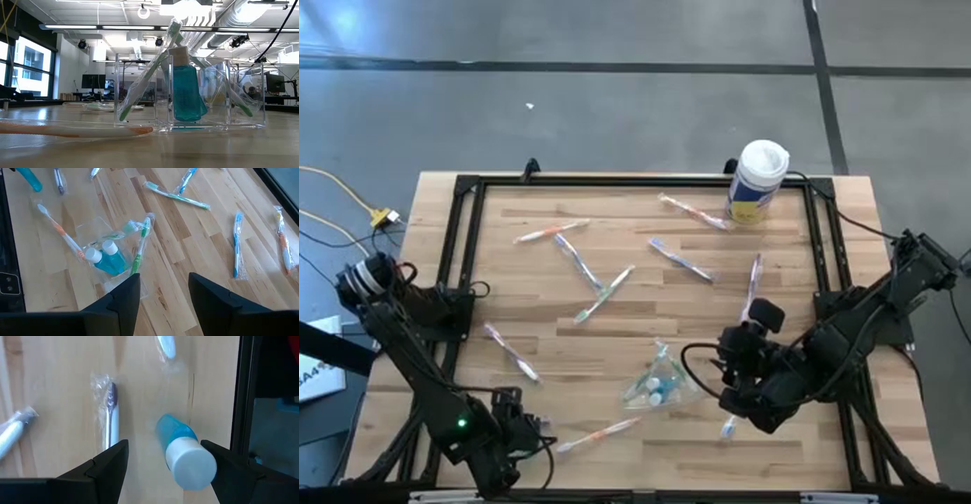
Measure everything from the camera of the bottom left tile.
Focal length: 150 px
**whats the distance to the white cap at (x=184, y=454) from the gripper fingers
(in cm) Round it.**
4 cm

